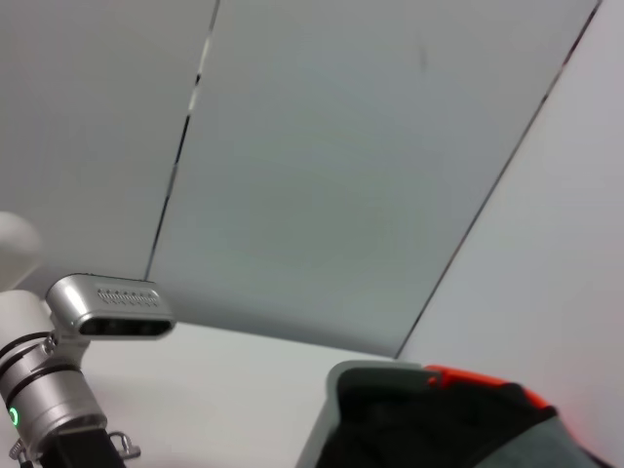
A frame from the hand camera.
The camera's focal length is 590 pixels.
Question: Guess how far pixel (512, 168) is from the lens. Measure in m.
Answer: Approx. 0.758 m.

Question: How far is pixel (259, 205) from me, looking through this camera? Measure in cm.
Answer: Approx. 75.1 cm.

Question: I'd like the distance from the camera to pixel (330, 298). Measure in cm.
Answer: Approx. 85.7 cm.

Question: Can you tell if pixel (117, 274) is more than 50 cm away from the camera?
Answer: Yes.

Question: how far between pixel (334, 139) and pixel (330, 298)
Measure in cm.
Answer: Approx. 25.3 cm.

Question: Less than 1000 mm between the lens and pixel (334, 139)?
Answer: Yes.

